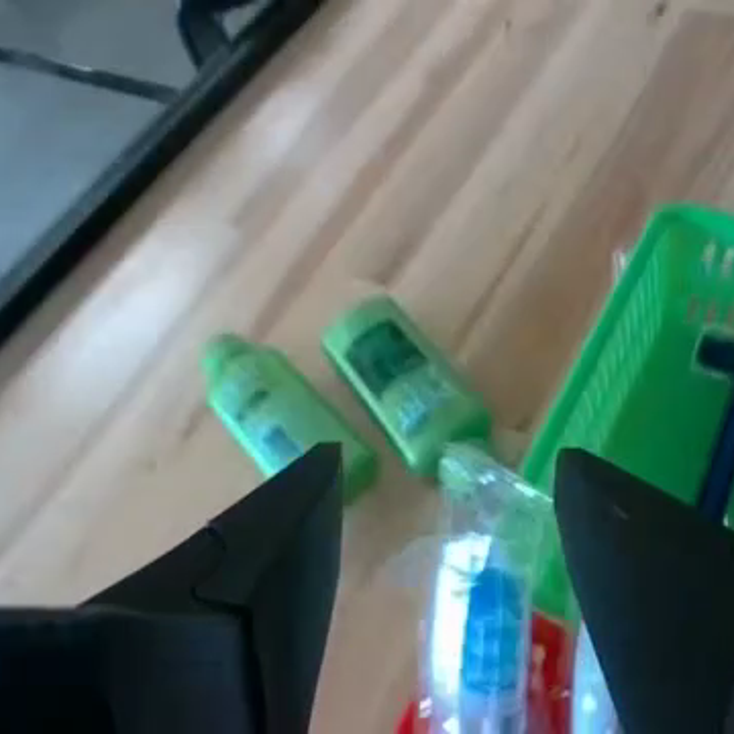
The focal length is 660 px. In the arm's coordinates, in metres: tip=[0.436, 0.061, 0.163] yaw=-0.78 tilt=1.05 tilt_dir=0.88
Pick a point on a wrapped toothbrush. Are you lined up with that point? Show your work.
Wrapped toothbrush: at (486, 592)
Going straight down, the gripper lands at: (470, 592)
Gap right in the image ~ 0.003 m
Gap up in the image ~ 0.000 m
Image right, in the arm's axes = (cos(yaw), sin(yaw)) = (cos(-0.78), sin(-0.78)) = (0.711, -0.703)
Image up, in the arm's axes = (-sin(yaw), cos(yaw)) = (0.703, 0.711)
Move = gap right * image right + gap up * image up = 0.003 * (0.711, -0.703) + 0.000 * (0.703, 0.711) = (0.002, -0.002) m
Target = tip + move = (0.436, 0.061) + (0.002, -0.002) = (0.438, 0.059) m
Length of the move = sqrt(0.002**2 + (-0.002)**2) = 0.003 m
Lined up (within 0.02 m)? 0.003 < 0.02, so yes
